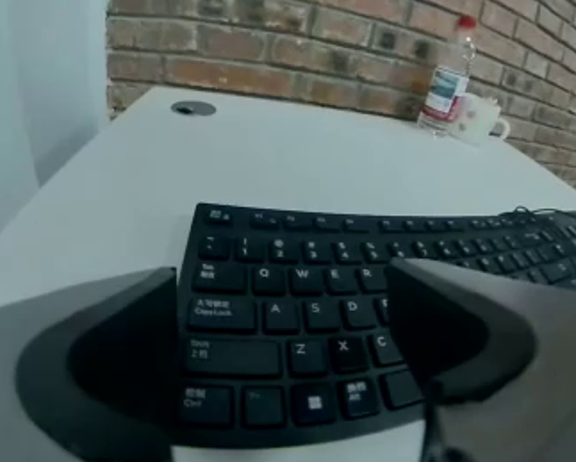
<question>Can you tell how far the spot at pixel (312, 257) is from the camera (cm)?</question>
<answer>The camera is separated from the spot at pixel (312, 257) by 15.6 centimetres.</answer>
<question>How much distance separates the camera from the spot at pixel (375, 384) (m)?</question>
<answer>The range from the camera to the spot at pixel (375, 384) is 0.117 metres.</answer>
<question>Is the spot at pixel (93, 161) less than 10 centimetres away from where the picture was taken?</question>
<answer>no</answer>
